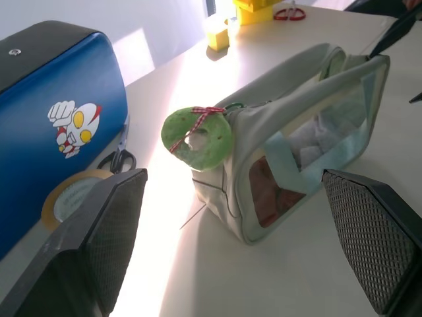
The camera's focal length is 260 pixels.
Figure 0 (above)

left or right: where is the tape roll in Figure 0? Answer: Left
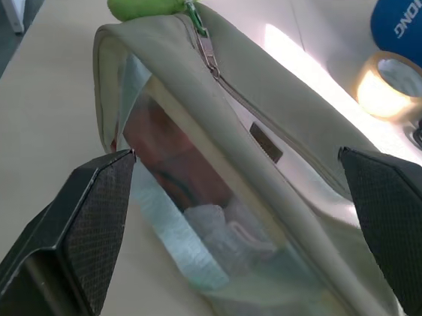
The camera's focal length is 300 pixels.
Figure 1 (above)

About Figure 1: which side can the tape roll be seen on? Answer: Right
